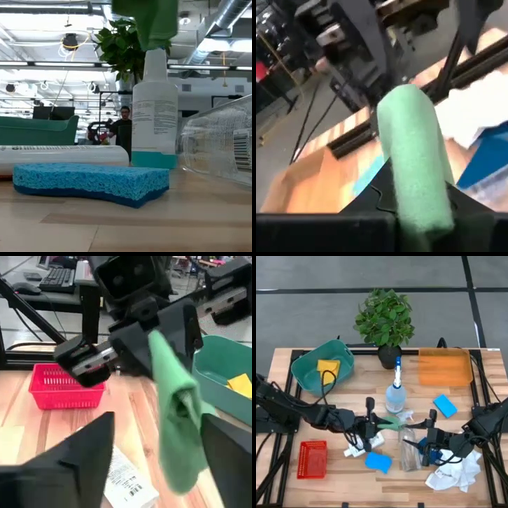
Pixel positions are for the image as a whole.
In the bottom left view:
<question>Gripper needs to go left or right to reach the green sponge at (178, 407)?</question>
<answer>Right</answer>
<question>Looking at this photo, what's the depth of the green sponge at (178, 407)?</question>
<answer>Approx. 134 mm</answer>
